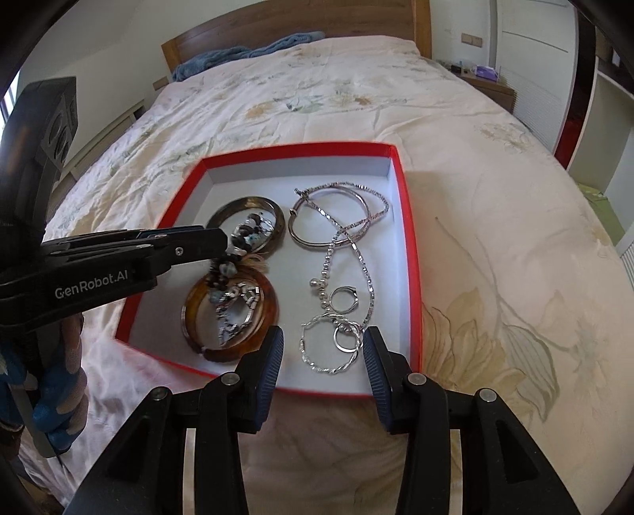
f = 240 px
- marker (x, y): marker not found
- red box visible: true
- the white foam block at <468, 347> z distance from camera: white foam block not visible
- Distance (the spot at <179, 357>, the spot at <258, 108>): 46.9 centimeters
